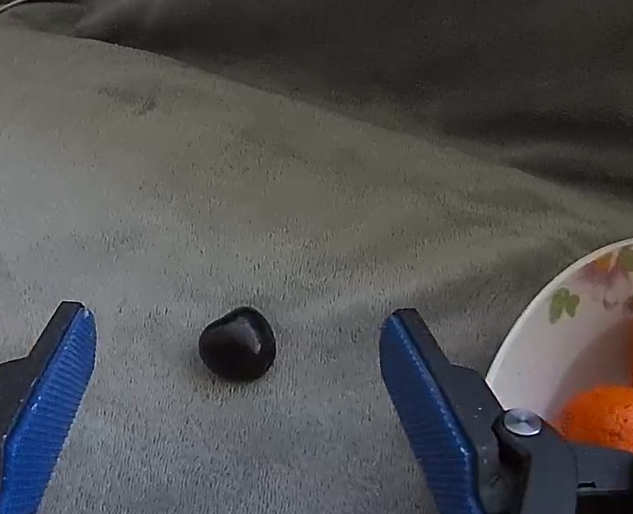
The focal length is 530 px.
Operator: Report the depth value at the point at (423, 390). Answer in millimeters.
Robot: 93 millimeters
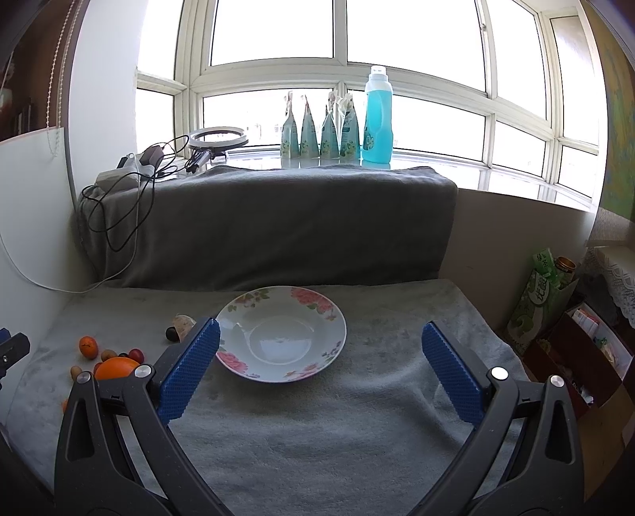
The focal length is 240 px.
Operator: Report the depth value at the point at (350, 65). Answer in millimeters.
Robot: 898 millimeters
